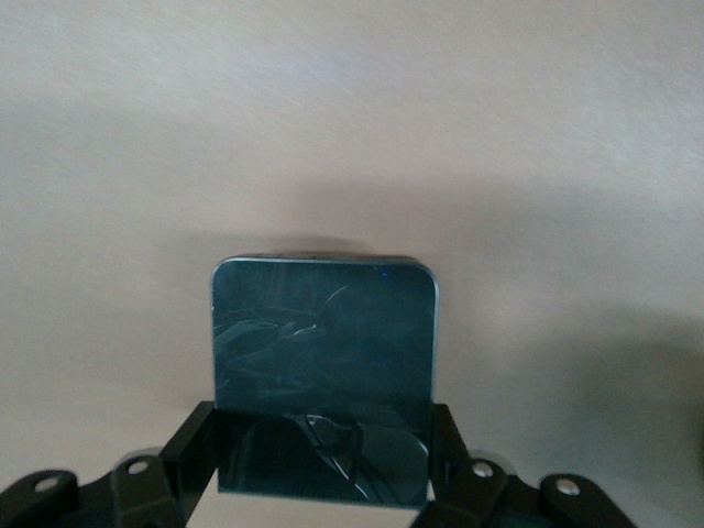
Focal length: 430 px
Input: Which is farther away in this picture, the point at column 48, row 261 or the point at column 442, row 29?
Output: the point at column 48, row 261
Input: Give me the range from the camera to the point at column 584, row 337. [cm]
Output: It's about 17.9 cm away.
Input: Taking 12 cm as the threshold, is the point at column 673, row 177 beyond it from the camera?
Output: yes
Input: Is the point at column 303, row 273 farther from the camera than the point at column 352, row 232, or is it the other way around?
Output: The point at column 352, row 232 is the more distant one.
